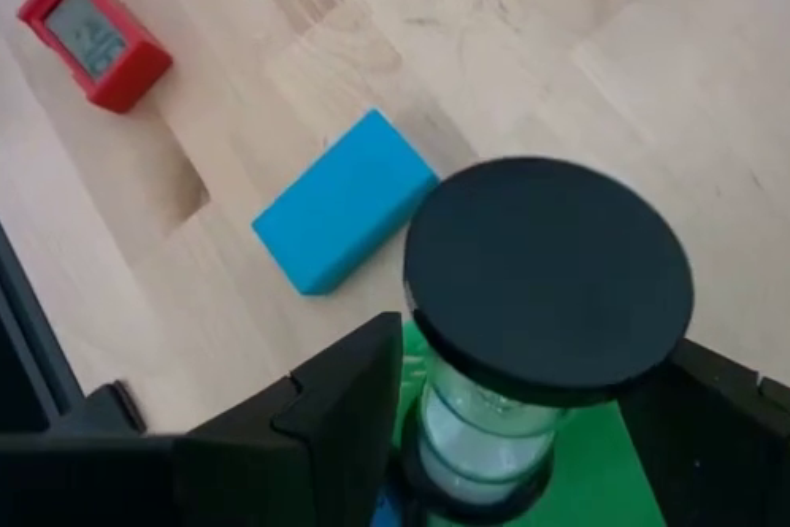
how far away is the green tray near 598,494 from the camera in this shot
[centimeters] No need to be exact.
17 centimeters
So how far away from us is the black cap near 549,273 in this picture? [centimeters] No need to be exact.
8 centimeters
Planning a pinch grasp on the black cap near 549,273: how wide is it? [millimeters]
42 millimeters
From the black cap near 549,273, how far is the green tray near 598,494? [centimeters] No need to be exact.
13 centimeters
